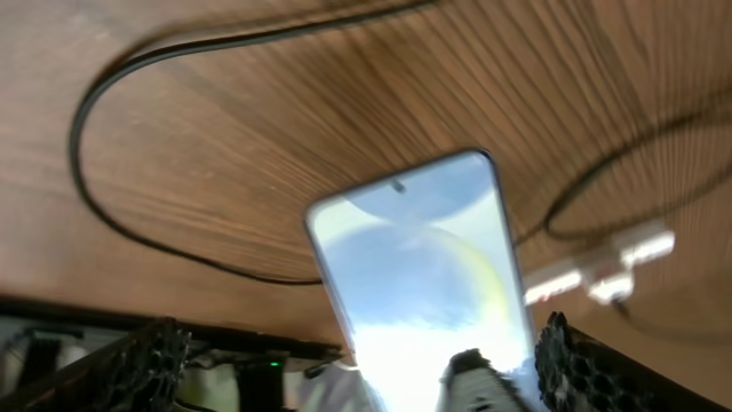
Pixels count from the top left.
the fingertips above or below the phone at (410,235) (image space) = below
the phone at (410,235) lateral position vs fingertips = right: 17 mm
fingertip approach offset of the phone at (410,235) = 52 mm
